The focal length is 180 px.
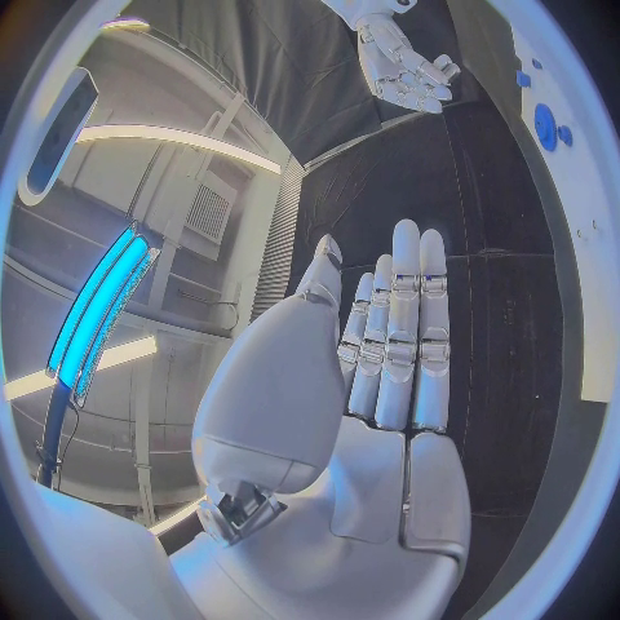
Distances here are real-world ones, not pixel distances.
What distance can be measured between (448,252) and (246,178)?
2.603m

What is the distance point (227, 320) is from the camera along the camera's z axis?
1.832 meters

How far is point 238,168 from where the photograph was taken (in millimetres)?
2109

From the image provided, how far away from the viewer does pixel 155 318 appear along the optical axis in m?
1.256

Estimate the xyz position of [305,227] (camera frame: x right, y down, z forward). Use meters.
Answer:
(-0.054, -0.483, 1.230)

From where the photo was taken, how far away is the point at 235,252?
2048mm

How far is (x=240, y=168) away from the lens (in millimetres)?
2131

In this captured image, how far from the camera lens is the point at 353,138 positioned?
100.4 cm

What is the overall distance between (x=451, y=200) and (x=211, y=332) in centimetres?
227.9

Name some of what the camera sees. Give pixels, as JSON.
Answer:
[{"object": "disc", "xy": [547, 125]}]

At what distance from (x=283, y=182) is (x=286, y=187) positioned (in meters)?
0.118

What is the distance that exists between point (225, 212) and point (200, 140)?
106.1 cm

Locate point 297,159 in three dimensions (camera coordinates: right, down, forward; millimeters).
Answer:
(-126, -1015, 1272)

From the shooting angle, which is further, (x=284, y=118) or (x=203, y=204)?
(x=203, y=204)

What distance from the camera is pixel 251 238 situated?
1.870m

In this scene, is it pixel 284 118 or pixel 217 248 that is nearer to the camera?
pixel 284 118

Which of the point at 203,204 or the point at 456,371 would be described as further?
the point at 203,204

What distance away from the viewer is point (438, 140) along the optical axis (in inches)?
24.13
